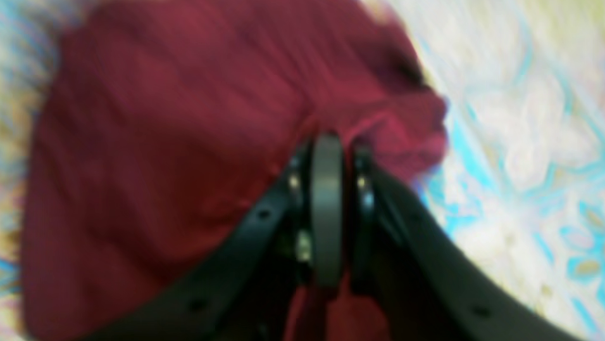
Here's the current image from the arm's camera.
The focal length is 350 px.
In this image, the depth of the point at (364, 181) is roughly 94 mm.
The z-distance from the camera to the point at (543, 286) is 179 mm.
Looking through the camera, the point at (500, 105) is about 229 mm away.
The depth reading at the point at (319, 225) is 94 mm.
